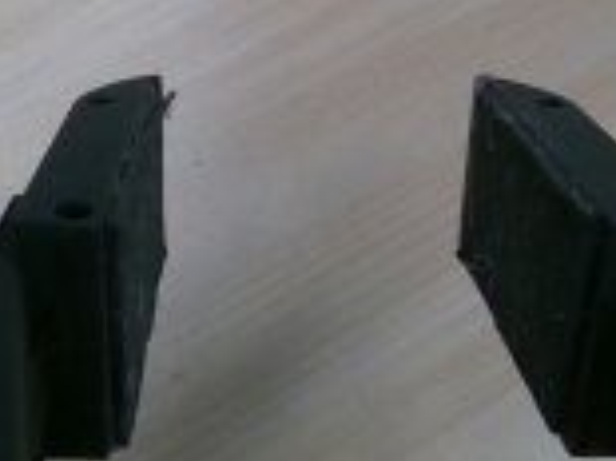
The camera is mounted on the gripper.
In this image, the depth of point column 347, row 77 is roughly 16.0 centimetres.
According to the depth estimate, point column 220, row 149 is 15.0 centimetres from the camera.
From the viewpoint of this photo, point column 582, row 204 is 8.2 centimetres away.
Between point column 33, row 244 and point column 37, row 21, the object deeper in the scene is point column 37, row 21.
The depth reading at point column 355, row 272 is 14.5 centimetres.
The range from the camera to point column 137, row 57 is 15.5 centimetres.
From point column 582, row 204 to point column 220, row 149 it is 8.1 centimetres.
